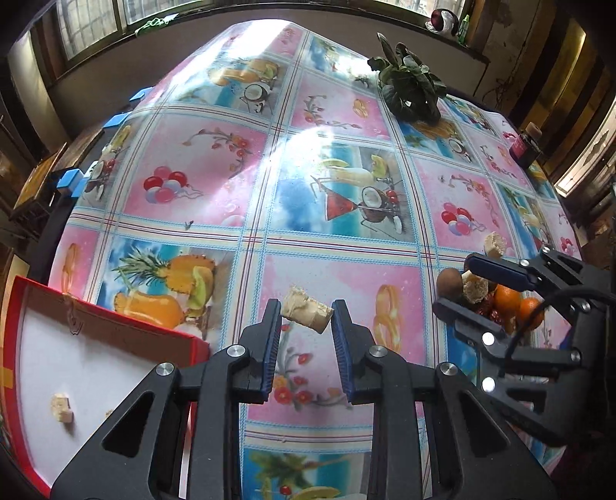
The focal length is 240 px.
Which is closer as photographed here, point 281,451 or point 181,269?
point 281,451

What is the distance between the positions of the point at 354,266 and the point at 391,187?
0.324 feet

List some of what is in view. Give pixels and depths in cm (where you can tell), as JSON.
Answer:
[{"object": "dark bottle", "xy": [524, 146]}, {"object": "worktop", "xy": [216, 185], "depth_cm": 21.0}, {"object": "red box", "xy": [127, 321], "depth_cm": 12.5}]

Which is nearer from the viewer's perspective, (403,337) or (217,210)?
(403,337)

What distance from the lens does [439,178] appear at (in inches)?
9.31

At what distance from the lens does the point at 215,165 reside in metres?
0.213

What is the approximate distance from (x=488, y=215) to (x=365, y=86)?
28.5 centimetres

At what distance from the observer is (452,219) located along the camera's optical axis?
8.28 inches

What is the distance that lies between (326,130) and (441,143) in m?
0.175

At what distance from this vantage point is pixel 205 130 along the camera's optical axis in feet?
0.701

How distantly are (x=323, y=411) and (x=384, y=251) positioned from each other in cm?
13.1

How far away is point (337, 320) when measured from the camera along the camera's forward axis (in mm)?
101

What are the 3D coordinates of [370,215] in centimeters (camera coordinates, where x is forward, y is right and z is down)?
(20.3, 5.8, -3.2)

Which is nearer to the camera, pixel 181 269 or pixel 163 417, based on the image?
pixel 163 417

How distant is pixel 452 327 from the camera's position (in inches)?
6.35

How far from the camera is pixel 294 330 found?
156mm

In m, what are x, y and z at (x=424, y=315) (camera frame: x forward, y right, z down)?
(0.165, 0.094, 0.050)

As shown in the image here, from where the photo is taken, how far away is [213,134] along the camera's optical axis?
21.6 cm
